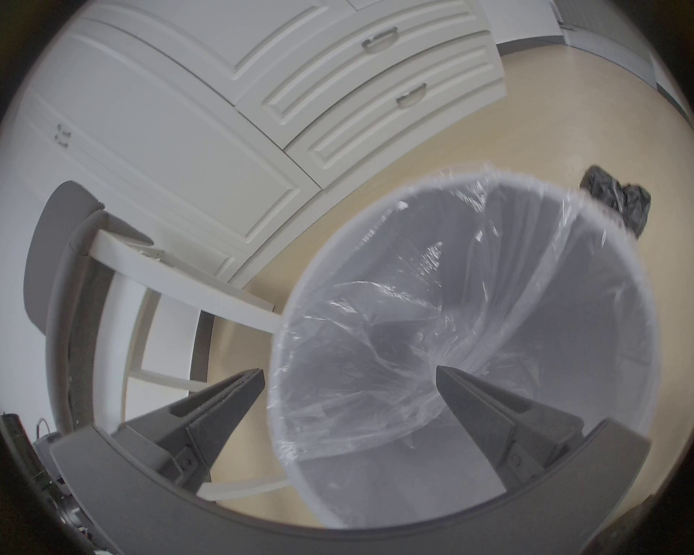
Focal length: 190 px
> Given pixel (x=364, y=255) and pixel (x=176, y=323), return the one farther from the camera.
pixel (x=176, y=323)
> How far would I have to move to get from pixel (x=410, y=131) to pixel (x=400, y=227) in a straight line?
59 centimeters
> is pixel (x=410, y=131) behind pixel (x=400, y=227) depth-wise
Yes or no?
yes
> Measure pixel (x=176, y=323) to pixel (x=450, y=193), straight line.
125 centimeters
